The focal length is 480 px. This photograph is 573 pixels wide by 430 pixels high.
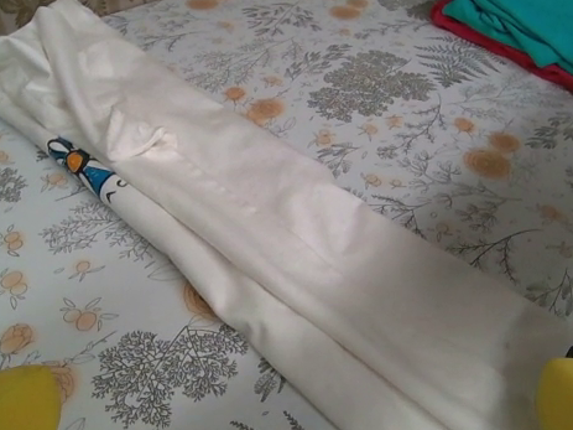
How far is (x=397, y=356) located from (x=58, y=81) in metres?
0.337

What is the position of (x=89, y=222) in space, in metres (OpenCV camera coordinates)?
(-0.139, 0.005, 0.340)

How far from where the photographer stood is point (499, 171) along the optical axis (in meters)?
0.407

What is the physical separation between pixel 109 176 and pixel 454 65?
0.391 meters

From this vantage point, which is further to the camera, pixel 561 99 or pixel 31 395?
pixel 561 99

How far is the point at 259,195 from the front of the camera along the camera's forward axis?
1.164 ft

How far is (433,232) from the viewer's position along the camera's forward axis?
35.3 cm

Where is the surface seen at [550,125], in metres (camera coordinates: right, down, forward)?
(0.254, -0.086, 0.460)

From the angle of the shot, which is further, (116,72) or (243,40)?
(243,40)

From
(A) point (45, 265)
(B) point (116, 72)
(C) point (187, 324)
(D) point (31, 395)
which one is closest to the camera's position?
(D) point (31, 395)

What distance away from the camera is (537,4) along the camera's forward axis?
21.02 inches

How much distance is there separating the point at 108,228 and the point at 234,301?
0.363 feet

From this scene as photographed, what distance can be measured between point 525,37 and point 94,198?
46.8cm

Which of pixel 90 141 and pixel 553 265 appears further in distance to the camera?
pixel 90 141

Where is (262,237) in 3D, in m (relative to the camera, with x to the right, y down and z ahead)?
(-0.016, 0.015, 0.322)

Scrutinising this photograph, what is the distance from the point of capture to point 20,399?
8.3 centimetres

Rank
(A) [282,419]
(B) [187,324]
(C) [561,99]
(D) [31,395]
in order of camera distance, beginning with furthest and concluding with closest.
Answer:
(C) [561,99] → (B) [187,324] → (A) [282,419] → (D) [31,395]

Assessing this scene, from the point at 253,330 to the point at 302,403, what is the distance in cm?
5.1

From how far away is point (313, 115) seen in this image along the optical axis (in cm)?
44.7

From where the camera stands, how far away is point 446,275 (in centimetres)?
32.3

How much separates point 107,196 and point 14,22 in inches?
13.00

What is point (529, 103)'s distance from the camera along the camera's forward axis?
1.591 feet

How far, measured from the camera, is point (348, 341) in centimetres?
28.5
